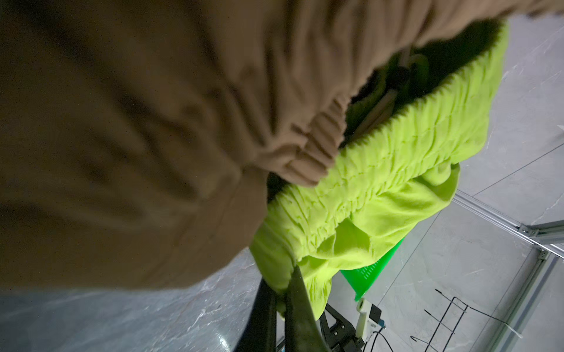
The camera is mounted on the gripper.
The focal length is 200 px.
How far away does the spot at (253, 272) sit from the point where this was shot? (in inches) 5.7 inches.
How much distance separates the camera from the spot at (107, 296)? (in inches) 2.5 inches.
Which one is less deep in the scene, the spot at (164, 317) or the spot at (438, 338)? The spot at (164, 317).
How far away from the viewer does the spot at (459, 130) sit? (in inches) 3.5 inches.
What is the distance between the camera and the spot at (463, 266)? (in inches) 27.8 inches.
